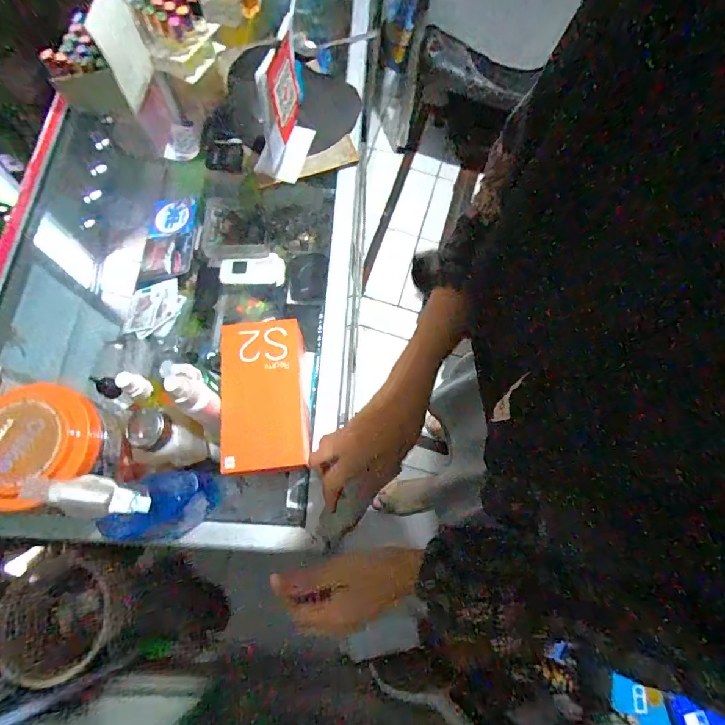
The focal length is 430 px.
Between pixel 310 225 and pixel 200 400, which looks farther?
pixel 310 225

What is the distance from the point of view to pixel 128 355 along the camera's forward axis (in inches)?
32.95

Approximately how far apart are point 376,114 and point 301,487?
173.2cm

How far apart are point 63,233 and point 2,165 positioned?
385 mm

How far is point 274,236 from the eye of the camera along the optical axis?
77.3 centimetres

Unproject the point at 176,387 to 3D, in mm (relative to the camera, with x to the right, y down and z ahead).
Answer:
(-172, 23, 402)

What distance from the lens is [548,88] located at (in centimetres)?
142.3

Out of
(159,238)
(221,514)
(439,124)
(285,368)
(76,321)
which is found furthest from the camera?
(439,124)

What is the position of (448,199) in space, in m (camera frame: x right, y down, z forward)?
(0.346, -0.651, 1.736)

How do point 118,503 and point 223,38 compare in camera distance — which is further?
point 223,38

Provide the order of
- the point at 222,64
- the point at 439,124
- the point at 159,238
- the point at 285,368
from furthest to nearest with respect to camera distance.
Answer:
the point at 439,124
the point at 159,238
the point at 222,64
the point at 285,368

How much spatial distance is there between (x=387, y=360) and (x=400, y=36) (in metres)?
1.243

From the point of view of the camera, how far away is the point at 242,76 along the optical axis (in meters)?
0.706

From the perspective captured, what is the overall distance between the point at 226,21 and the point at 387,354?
1.043m

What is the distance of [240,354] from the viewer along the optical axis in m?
0.503

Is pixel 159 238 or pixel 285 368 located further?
pixel 159 238

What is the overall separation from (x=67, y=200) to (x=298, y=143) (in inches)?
47.75

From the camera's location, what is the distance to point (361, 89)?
814 mm

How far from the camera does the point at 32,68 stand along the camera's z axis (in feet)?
3.525

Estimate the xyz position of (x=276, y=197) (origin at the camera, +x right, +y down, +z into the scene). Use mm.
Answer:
(-153, -292, 767)

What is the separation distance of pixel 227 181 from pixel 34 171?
0.441 metres

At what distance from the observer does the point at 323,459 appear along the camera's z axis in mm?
434

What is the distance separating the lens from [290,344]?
0.504 metres
